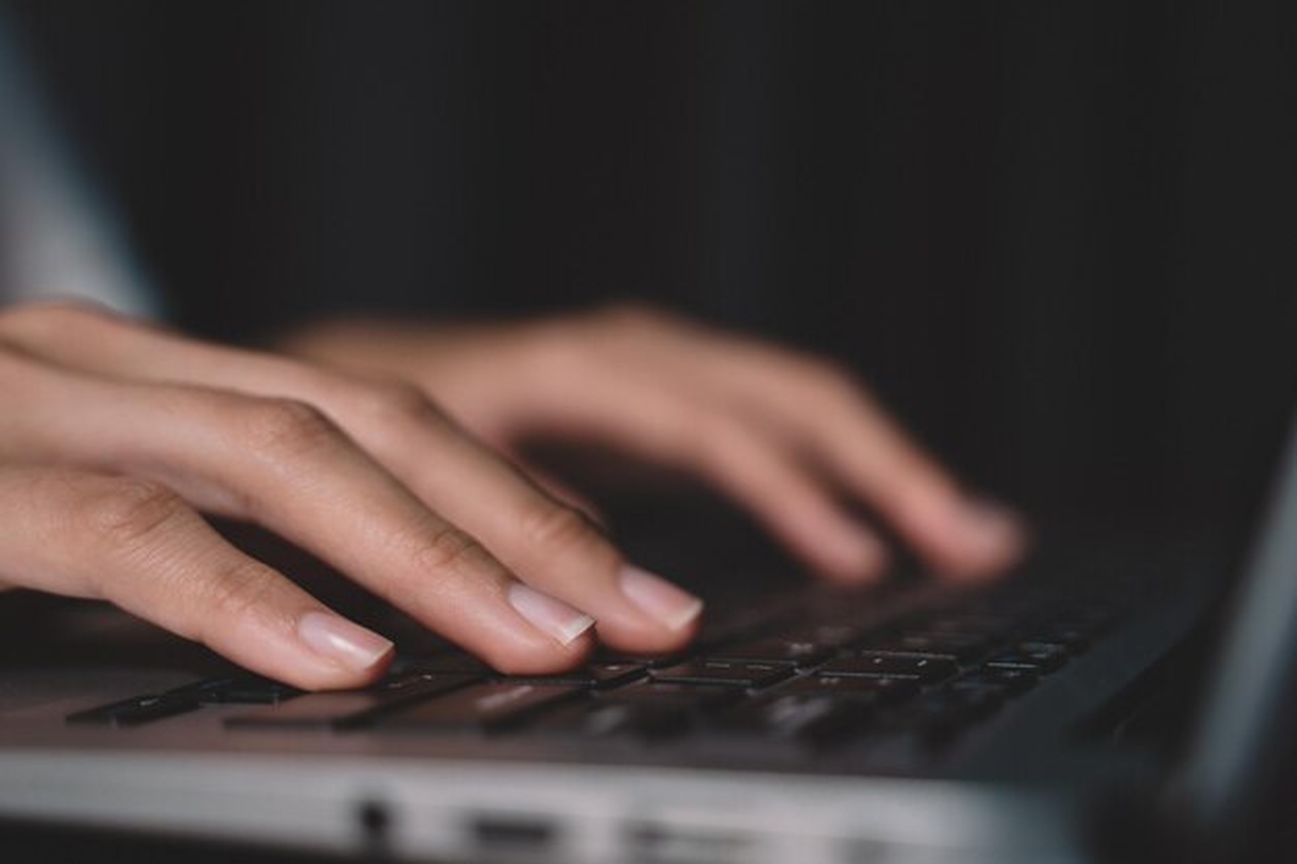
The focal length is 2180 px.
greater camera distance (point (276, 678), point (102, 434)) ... Point (102, 434)
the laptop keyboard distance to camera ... 301 mm
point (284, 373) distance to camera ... 387 mm
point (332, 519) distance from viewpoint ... 344 mm
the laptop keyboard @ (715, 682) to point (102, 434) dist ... 123 mm
